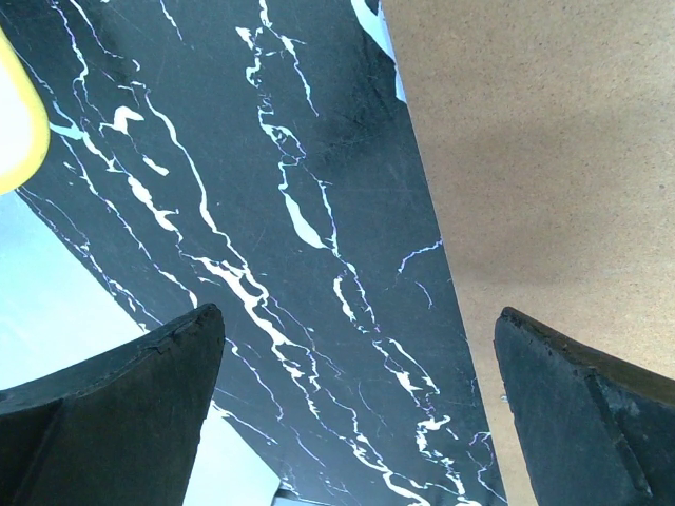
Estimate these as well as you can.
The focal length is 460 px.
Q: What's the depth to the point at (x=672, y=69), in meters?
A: 0.105 m
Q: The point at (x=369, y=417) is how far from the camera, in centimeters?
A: 26.4 cm
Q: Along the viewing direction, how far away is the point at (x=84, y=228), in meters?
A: 0.233 m
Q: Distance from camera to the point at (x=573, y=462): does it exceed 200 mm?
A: No
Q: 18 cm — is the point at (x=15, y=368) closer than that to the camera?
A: No
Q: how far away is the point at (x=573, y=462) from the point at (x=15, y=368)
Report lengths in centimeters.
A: 30.2 cm
